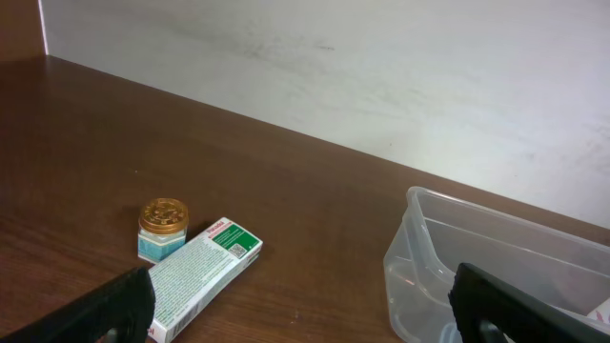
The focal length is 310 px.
What is the separation between the fingertips and the gold lid?
(a) 20.9 centimeters
(b) 11.3 centimeters
(c) 71.6 centimeters
(d) 38.7 centimeters
=> (a)
The box at pixel (192,275) — how far ahead of the fingertips along the approach axis?
(a) 18.1 centimeters
(b) 11.5 centimeters
=> (b)
Estimate the left/right move needed to align the gripper with the box at pixel (192,275).
(a) 9.1 centimeters right
(b) 9.1 centimeters left
=> (b)
